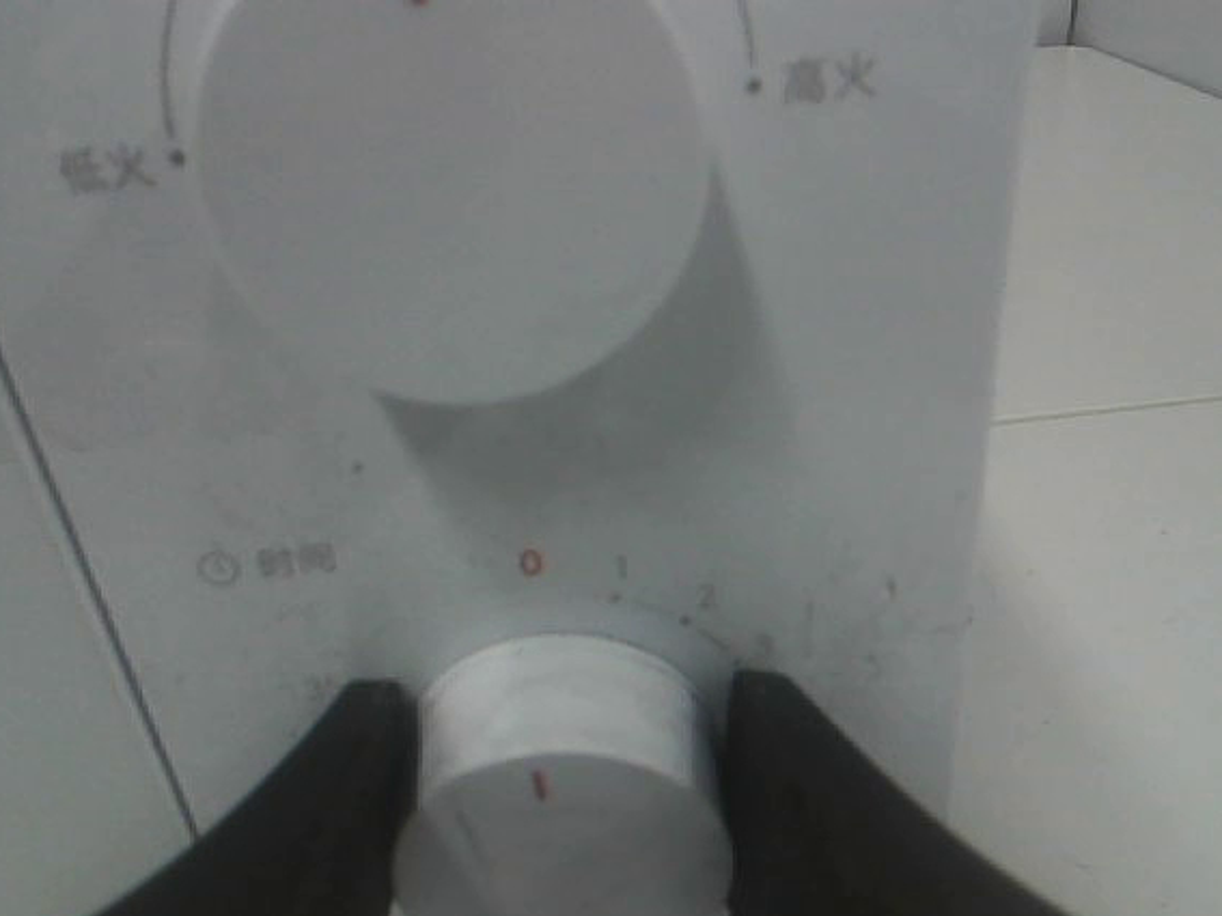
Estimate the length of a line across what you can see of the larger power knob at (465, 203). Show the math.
Real size ≈ 3.5 cm
Edges: (207, 203), (703, 203)
Size in the image = 703 - 207 = 496 px
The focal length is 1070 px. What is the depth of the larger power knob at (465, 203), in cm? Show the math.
Depth = focal length · real size / size in the image = 1070 · 3.5 / 496 = 7.6 cm
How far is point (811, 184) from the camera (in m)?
0.093
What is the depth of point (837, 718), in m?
0.125
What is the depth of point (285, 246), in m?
0.079
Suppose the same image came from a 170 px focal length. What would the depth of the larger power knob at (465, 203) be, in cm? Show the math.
Depth = focal length · real size / size in the image = 170 · 3.5 / 496 = 1.2 cm
